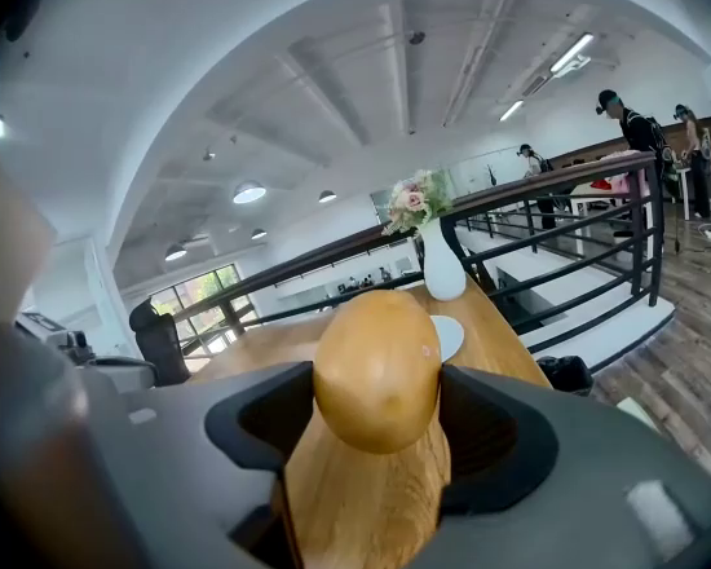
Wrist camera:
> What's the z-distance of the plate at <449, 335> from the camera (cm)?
32 cm.
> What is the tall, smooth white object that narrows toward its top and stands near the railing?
A vase holding flowers
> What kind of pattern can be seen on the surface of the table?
The table has a wood grain pattern.
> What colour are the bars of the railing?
The bars of the railing are black.
